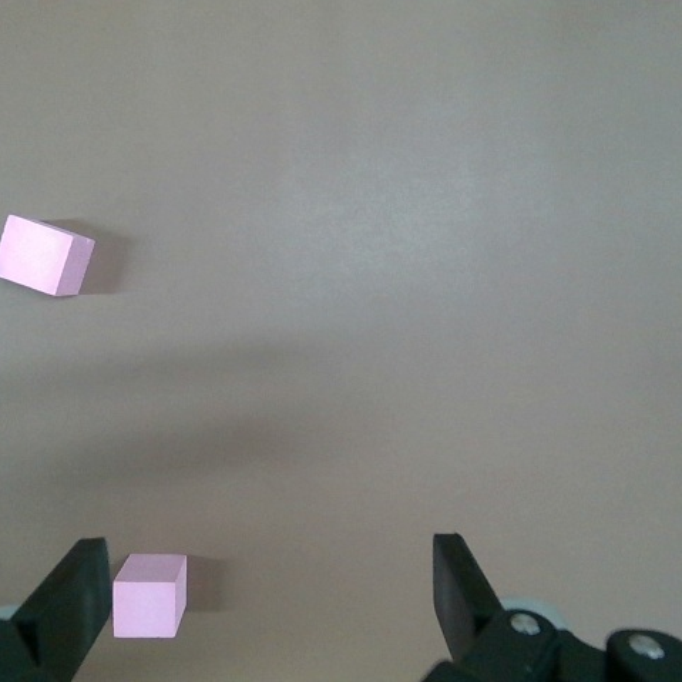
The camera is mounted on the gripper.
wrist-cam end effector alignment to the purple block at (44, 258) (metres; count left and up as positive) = 0.231, 0.097
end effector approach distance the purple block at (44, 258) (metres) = 0.360
